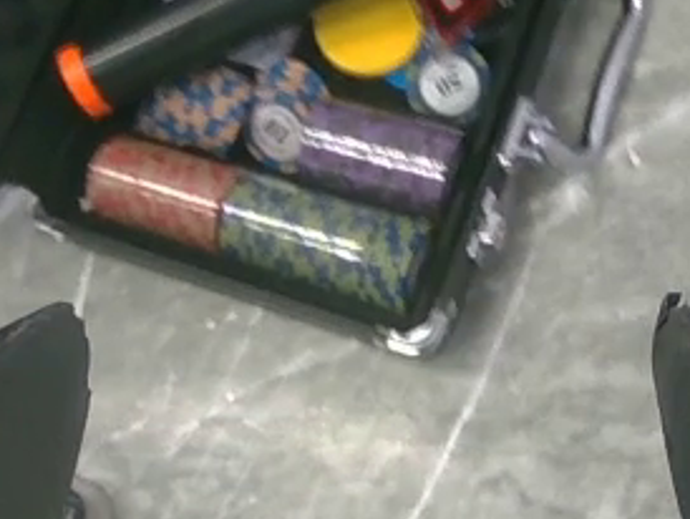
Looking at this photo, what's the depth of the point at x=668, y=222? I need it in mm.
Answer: Around 420 millimeters.
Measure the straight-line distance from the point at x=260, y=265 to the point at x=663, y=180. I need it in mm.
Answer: Around 179 millimeters.
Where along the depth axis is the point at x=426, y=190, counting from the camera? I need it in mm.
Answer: Around 407 millimeters.
